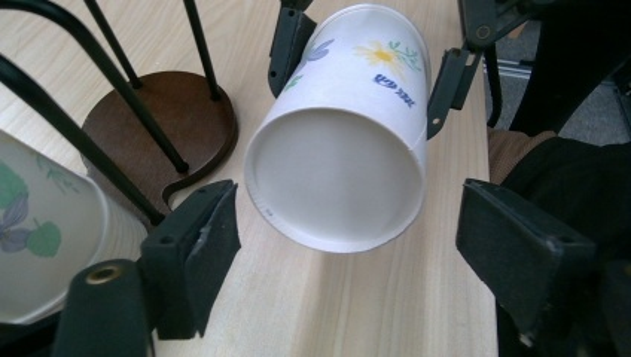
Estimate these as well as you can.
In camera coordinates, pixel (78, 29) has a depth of 12.0 cm.
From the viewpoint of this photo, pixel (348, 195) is 9.8 cm away.
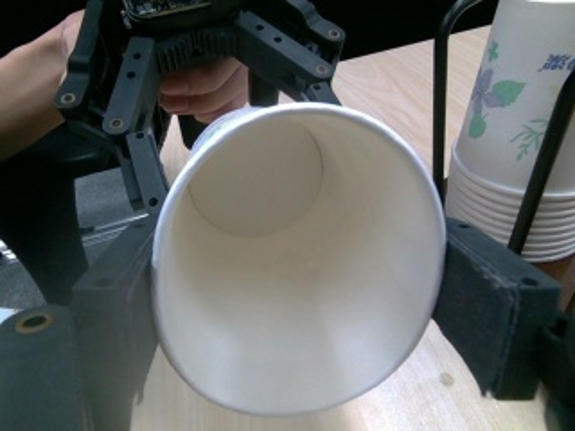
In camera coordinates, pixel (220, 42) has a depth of 17.1 cm.
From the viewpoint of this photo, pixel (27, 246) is 39.9 cm away.
